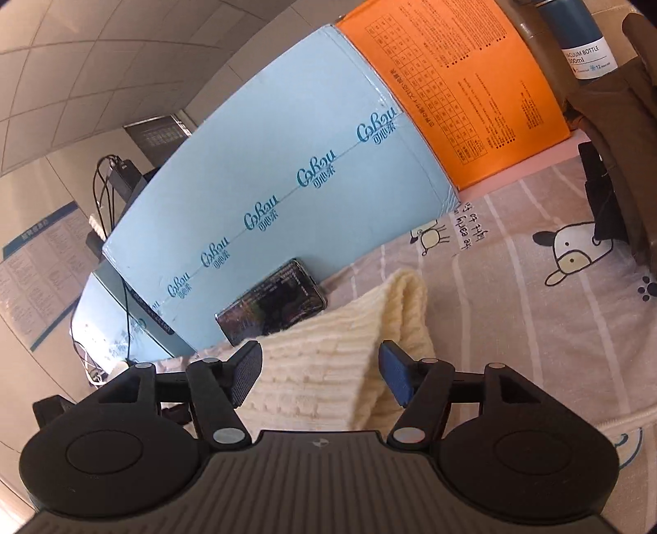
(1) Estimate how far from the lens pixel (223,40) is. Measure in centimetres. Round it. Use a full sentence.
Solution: The depth of pixel (223,40) is 289 cm.
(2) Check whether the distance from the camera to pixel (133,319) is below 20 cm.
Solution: No.
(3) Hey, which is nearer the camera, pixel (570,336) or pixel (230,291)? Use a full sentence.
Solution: Of pixel (230,291) and pixel (570,336), the one nearer the lens is pixel (570,336).
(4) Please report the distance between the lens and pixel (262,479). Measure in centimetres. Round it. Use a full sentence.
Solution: The estimated depth of pixel (262,479) from the camera is 4 cm.
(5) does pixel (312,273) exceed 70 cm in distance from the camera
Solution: No.
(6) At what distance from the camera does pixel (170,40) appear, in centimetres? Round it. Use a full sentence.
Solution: The camera's distance to pixel (170,40) comes out to 233 cm.
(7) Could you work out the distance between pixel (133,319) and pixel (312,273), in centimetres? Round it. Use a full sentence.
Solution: The distance of pixel (133,319) from pixel (312,273) is about 30 cm.
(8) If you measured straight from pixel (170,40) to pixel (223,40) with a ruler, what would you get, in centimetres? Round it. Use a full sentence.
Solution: The direct distance between pixel (170,40) and pixel (223,40) works out to 80 cm.
